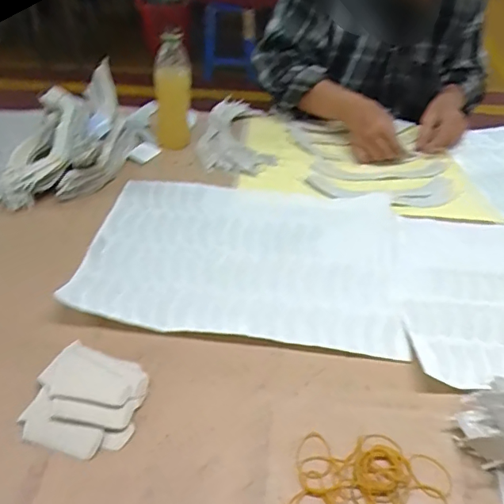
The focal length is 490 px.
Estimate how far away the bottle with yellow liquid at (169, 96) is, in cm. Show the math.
Edges: (172, 28), (172, 150)
Actual span ≈ 20.6 cm
Span in the image = 150 − 28 = 122 px
Depth = focal length × actual span ÷ span in the image = 490 × 20.6 ÷ 122 = 82.7 cm
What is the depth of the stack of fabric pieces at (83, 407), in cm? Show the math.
Edges: (38, 392), (134, 429)
Actual span ≈ 11.2 cm
Span in the image = √((134 − 38)² + (429 − 392)²) = 103 px
Depth = focal length × actual span ÷ span in the image = 490 × 11.2 ÷ 103 = 53.3 cm
